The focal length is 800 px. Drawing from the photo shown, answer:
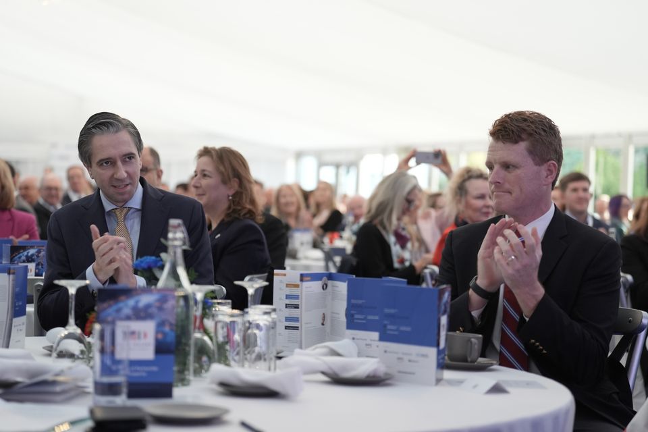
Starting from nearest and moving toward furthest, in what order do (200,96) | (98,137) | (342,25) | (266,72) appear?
1. (98,137)
2. (342,25)
3. (266,72)
4. (200,96)

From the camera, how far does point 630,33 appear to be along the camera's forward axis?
32.4 feet

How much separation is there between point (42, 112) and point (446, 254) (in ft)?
63.9

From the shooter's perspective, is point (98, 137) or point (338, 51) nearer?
point (98, 137)

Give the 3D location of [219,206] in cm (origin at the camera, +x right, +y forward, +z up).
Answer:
(-54, 408, 5)

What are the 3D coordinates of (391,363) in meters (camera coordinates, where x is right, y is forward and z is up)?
(0.16, 1.93, -0.36)

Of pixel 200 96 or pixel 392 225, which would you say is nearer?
pixel 392 225

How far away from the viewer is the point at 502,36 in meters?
10.9

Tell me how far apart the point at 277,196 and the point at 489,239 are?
724cm

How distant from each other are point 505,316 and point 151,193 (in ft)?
4.34

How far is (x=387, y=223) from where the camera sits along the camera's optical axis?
19.0 feet

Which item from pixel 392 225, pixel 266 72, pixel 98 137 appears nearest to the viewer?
pixel 98 137

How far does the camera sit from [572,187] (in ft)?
23.1

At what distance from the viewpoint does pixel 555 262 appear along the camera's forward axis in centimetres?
250

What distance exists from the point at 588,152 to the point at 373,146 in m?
7.13

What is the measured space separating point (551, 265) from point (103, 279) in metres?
1.36

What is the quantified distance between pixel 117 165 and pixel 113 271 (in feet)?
2.09

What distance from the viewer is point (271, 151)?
24.5m

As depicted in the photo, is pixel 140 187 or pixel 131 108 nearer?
pixel 140 187

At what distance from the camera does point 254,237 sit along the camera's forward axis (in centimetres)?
393

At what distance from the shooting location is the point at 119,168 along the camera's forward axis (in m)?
2.75

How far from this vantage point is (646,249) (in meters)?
5.49

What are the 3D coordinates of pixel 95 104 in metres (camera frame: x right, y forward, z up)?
(-6.23, 21.77, 3.05)
